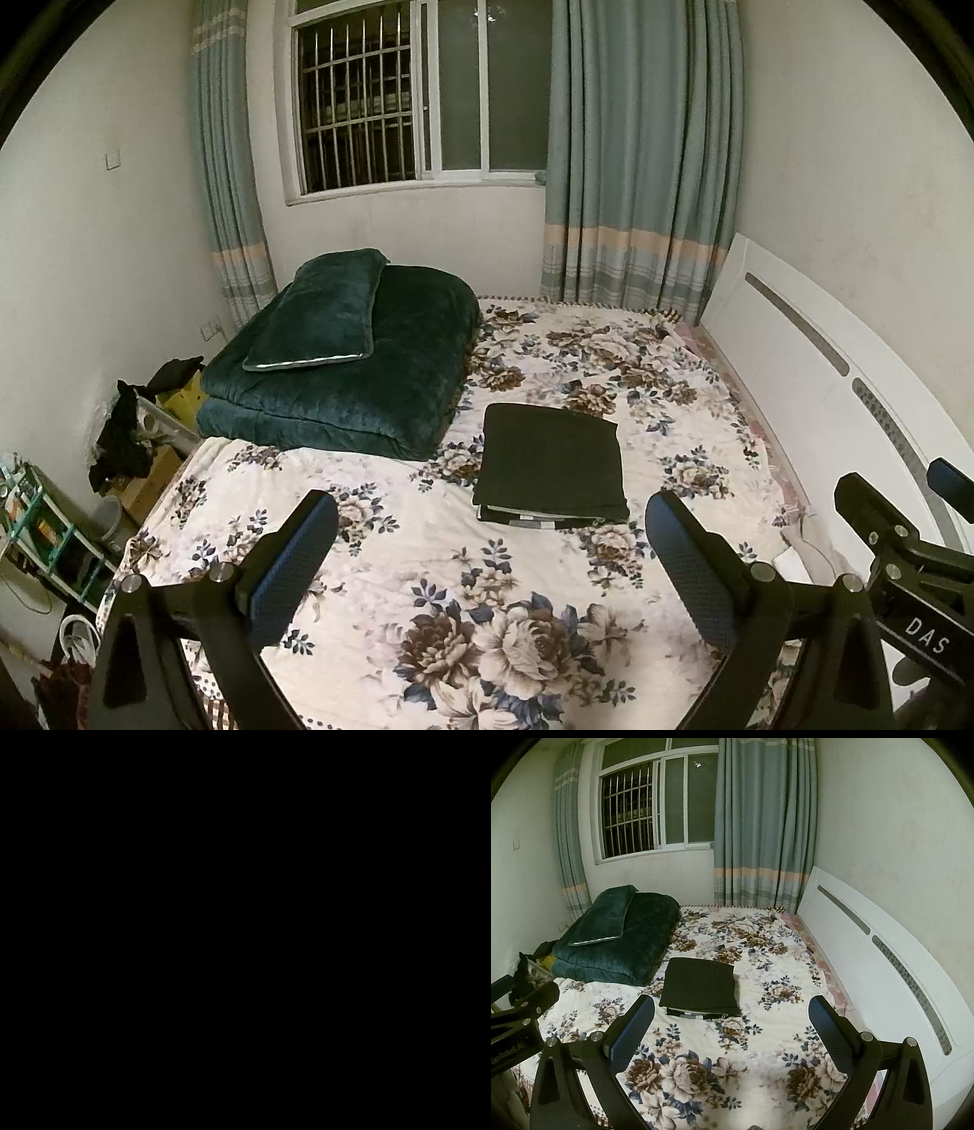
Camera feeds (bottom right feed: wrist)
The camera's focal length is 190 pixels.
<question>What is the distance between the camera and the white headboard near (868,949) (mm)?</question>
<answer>roughly 852 millimeters</answer>
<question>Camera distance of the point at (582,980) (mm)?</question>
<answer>roughly 896 millimeters</answer>
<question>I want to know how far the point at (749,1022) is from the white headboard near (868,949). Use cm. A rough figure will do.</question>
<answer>roughly 77 centimeters</answer>
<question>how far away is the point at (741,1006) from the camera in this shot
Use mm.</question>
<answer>roughly 877 millimeters</answer>
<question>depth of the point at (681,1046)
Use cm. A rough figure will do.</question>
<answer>roughly 69 centimeters</answer>
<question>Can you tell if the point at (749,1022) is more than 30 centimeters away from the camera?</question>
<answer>yes</answer>
